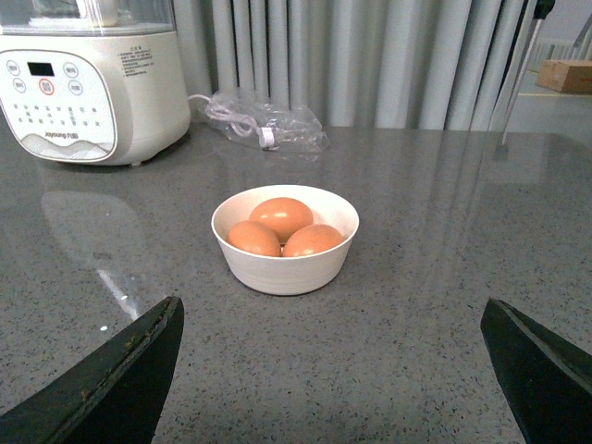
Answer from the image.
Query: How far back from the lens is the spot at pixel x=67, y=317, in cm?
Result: 26.4 cm
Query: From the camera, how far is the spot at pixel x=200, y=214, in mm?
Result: 399 mm
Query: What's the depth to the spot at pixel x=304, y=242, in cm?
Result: 27.7 cm
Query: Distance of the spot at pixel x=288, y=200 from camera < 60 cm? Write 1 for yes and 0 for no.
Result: 1
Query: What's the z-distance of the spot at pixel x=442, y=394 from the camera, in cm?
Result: 21.4 cm
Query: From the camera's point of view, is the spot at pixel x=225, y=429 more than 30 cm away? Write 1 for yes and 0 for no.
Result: 0
